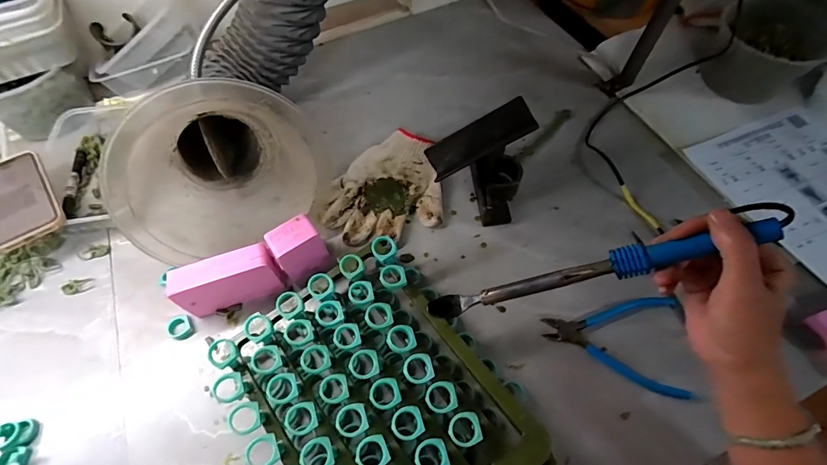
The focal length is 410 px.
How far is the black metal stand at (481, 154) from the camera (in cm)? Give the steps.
Edge pixels: (435, 181), (537, 123)
Actual size ≈ 14.6 cm
Size in pixels = √((537 − 435)² + (181 − 123)²) = 117 px
Depth = focal length × actual size ÷ size in pixels = 410 × 14.6 ÷ 117 = 51.2 cm
